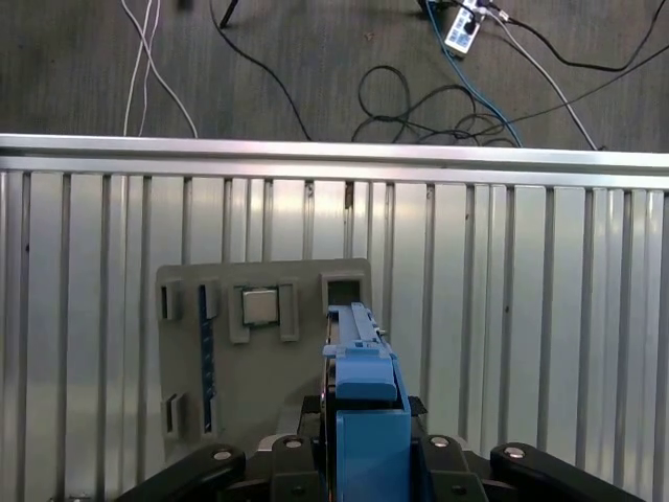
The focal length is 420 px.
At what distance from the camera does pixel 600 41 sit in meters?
1.266

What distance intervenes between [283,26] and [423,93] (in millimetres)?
470

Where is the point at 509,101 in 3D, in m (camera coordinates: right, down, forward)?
(0.543, -0.470, 1.259)

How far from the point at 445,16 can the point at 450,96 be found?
234 millimetres

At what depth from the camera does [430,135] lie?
1253 millimetres

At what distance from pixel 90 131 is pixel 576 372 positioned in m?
1.380

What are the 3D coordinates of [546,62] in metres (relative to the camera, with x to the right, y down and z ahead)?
(0.658, -0.595, 1.262)

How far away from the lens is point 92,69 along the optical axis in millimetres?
1247

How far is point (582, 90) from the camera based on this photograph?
126.7cm

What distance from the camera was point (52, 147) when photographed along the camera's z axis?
0.403 meters

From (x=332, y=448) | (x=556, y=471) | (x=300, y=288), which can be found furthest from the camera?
(x=300, y=288)

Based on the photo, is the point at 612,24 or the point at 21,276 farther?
the point at 612,24

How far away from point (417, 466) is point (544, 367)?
35.8 cm

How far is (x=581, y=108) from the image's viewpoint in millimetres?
1267

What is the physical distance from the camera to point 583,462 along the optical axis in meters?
0.412

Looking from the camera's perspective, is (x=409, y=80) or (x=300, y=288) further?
(x=409, y=80)

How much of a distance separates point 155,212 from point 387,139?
964 mm

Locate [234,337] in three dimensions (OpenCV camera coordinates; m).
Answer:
(-0.091, 0.076, 0.389)

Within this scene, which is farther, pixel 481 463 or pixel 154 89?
pixel 154 89

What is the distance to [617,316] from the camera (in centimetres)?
41.2

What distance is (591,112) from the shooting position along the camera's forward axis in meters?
1.268

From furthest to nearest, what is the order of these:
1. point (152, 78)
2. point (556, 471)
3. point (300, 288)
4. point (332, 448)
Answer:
point (152, 78), point (300, 288), point (332, 448), point (556, 471)

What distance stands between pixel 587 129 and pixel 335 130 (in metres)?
0.781
